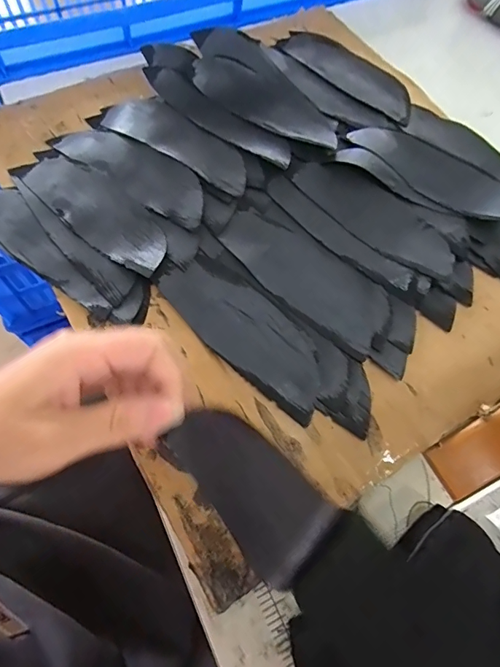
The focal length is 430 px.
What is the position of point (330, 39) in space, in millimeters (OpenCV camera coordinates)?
(78, -285, 415)

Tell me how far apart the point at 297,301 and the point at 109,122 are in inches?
8.32

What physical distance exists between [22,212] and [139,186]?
0.270 ft

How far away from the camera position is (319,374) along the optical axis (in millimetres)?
262

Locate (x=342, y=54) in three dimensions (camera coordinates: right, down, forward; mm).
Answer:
(88, -263, 404)

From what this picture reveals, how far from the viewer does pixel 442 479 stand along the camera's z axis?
0.247 metres

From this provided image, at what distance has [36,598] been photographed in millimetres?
334

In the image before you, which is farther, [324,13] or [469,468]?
[324,13]

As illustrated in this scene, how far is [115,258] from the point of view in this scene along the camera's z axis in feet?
0.937

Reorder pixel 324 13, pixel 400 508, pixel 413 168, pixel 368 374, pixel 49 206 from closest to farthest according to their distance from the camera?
pixel 400 508, pixel 368 374, pixel 49 206, pixel 413 168, pixel 324 13

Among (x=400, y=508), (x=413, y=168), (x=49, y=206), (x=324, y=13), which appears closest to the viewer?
(x=400, y=508)

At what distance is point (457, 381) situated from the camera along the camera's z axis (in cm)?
26.7

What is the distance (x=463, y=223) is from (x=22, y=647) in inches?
16.78

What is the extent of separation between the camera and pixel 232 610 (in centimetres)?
21.6

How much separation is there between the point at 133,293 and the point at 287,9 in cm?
37.5

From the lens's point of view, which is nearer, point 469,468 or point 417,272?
point 469,468

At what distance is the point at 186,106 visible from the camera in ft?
1.118

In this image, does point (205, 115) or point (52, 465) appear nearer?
point (52, 465)

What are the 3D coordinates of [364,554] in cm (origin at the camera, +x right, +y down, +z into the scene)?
(5.9, 11.5, 22.2)

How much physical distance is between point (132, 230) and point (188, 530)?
0.195 m

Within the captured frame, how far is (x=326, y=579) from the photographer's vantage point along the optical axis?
0.720 feet

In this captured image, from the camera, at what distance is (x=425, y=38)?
43.8 cm
